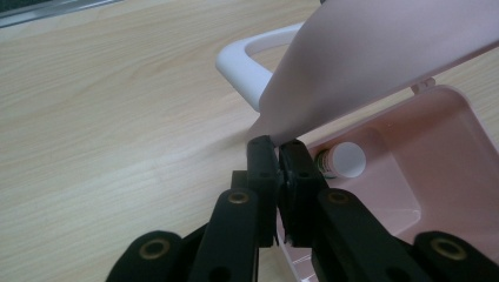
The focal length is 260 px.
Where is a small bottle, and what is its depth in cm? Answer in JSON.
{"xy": [344, 160], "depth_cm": 28.1}
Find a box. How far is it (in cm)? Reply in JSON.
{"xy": [447, 153], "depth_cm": 27.6}
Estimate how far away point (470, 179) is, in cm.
26.3
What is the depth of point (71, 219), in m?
0.29
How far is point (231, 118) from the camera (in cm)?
33.4
